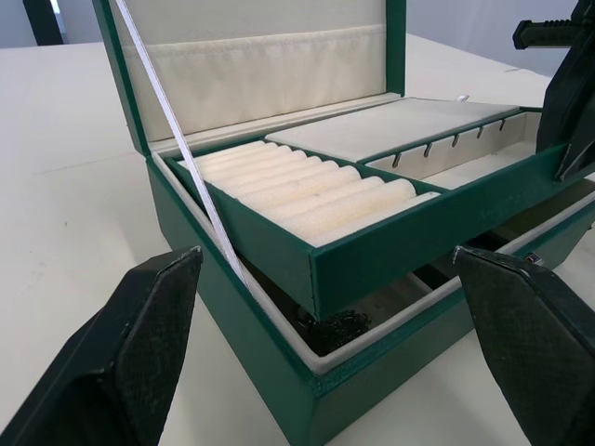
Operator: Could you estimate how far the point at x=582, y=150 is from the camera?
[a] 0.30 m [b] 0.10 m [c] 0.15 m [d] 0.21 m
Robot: c
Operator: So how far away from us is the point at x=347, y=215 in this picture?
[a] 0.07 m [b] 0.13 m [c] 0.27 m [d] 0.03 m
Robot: b
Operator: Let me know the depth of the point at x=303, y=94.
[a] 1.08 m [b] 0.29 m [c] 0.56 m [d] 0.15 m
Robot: b
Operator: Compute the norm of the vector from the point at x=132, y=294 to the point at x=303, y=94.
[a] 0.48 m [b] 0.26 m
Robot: b
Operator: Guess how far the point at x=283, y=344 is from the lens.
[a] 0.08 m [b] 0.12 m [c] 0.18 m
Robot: b
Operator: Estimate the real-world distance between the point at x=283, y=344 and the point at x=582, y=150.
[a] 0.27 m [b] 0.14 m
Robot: b
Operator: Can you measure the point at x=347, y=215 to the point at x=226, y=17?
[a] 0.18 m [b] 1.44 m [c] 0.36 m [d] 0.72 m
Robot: a
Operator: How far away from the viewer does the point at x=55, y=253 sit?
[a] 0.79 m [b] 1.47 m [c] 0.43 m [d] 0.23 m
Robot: d
